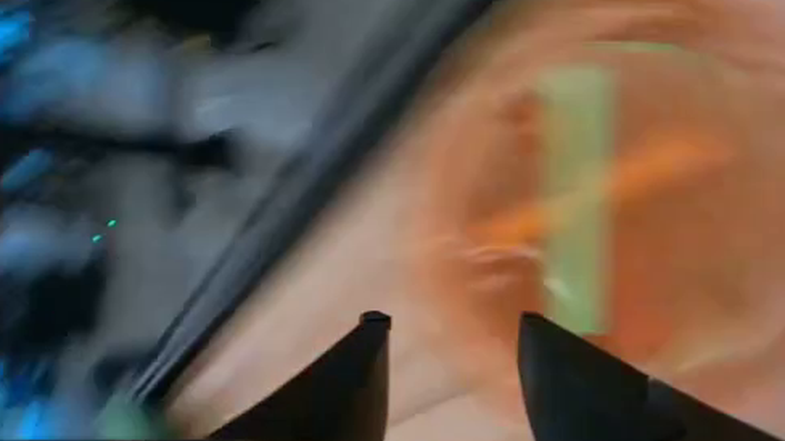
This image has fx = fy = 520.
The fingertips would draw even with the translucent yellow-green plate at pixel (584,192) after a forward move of 99 millimetres.
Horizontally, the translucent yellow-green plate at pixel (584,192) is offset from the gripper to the right.
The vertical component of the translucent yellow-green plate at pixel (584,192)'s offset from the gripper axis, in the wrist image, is 4 millimetres up.
